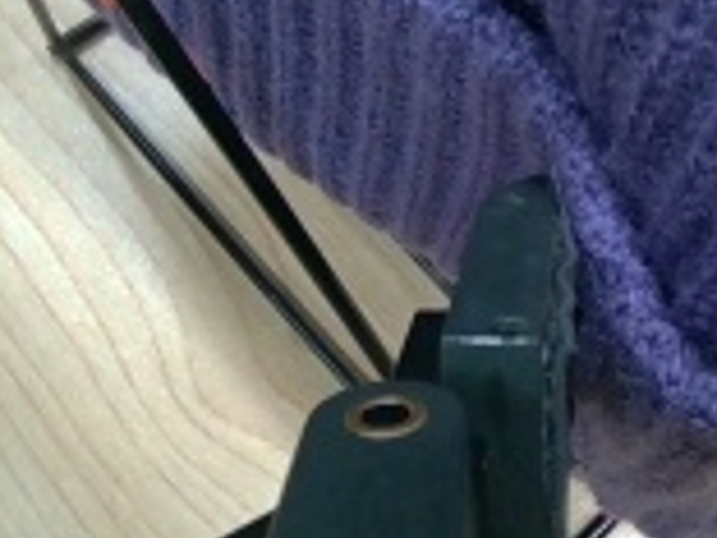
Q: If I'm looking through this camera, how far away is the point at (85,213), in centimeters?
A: 27.0 centimeters from the camera.
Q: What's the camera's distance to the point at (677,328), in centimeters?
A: Estimated at 7.7 centimeters.
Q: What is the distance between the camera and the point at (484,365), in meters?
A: Estimated at 0.068 meters.
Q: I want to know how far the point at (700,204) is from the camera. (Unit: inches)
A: Somewhere near 2.8 inches.
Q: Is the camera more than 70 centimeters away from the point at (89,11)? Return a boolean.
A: False
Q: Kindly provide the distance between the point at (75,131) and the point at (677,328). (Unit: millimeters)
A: approx 228 millimeters
